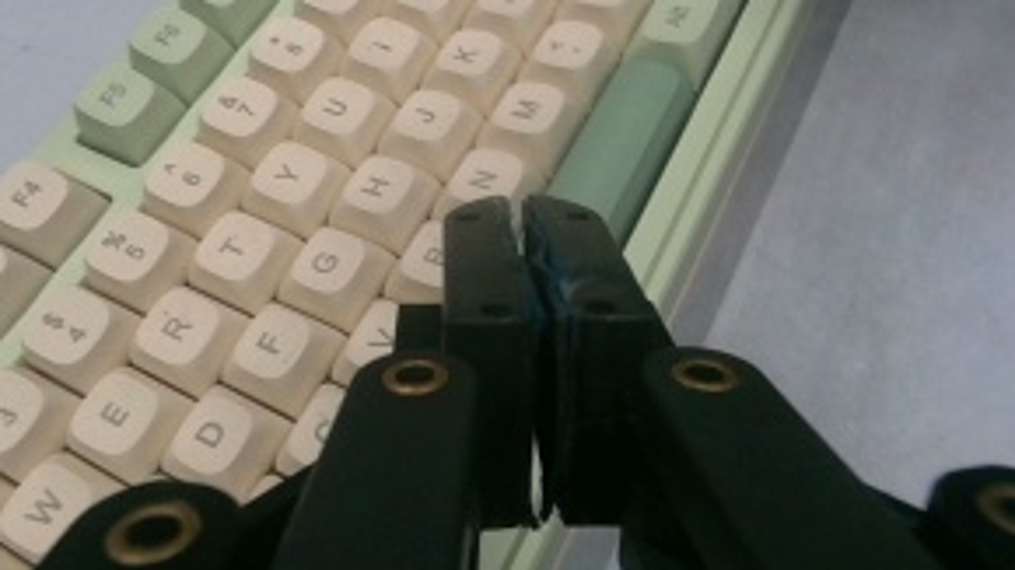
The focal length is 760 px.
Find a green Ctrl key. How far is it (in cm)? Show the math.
Pixel: (127, 110)
Opposite edges: (96, 148), (150, 80)
Apparent size = √((150 − 96)² + (148 − 80)²) = 87 px
Physical size ≈ 1.9 cm
Distance from the camera = focal length × physical size ÷ apparent size = 760 × 1.9 ÷ 87 = 16.6 cm
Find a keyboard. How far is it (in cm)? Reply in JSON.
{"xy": [421, 50], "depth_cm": 16.7}
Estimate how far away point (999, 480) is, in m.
0.06
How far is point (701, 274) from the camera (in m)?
0.16
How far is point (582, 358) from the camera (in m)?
0.08
